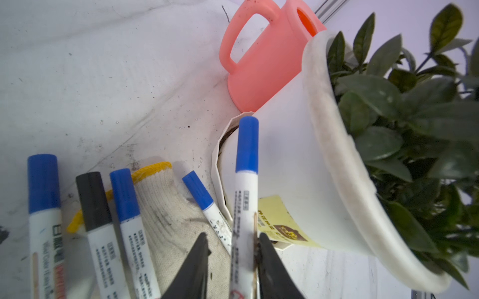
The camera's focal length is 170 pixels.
Measure how far the blue pen cap at (44, 186) and the black cap at (97, 216) are from each other. (Unit: cm)
Answer: 3.8 cm
how long is the black cap at (97, 216)
(Unit: cm)
Answer: 3.4 cm
